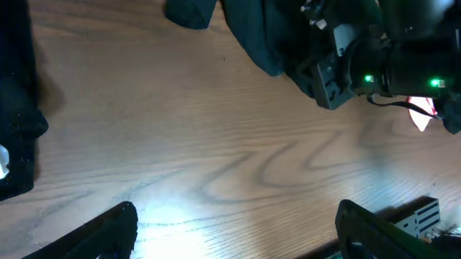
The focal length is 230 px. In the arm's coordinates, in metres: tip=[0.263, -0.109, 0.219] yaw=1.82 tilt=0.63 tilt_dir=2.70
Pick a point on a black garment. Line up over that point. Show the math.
Black garment: at (23, 121)
Spot straight below the gripper: (156, 157)
Error right in the image: about -0.117 m
Error up in the image: about 0.040 m
Image right, in the arm's axes = (cos(yaw), sin(yaw)) = (cos(1.82), sin(1.82)) = (-0.247, 0.969)
Image up, in the arm's axes = (-sin(yaw), cos(yaw)) = (-0.969, -0.247)
Move = error right * image right + error up * image up = -0.117 * (-0.247, 0.969) + 0.040 * (-0.969, -0.247) = (-0.010, -0.123) m
New position = tip + move = (0.263, -0.109) + (-0.010, -0.123) = (0.253, -0.232) m
Distance to move = sqrt((-0.010)^2 + (-0.123)^2) = 0.123 m
Lined up before the move (within 0.02 m)? 0.123 >= 0.02, so no
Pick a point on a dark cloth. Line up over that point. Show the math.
Dark cloth: at (268, 24)
Spot straight below the gripper: (156, 157)
Error right in the image: about 0.157 m
Error up in the image: about 0.197 m
Image right, in the arm's axes = (cos(yaw), sin(yaw)) = (cos(1.82), sin(1.82)) = (-0.247, 0.969)
Image up, in the arm's axes = (-sin(yaw), cos(yaw)) = (-0.969, -0.247)
Move = error right * image right + error up * image up = 0.157 * (-0.247, 0.969) + 0.197 * (-0.969, -0.247) = (-0.230, 0.103) m
New position = tip + move = (0.263, -0.109) + (-0.230, 0.103) = (0.033, -0.006) m
Distance to move = sqrt((-0.230)^2 + 0.103^2) = 0.252 m
Lined up before the move (within 0.02 m)? 0.252 >= 0.02, so no
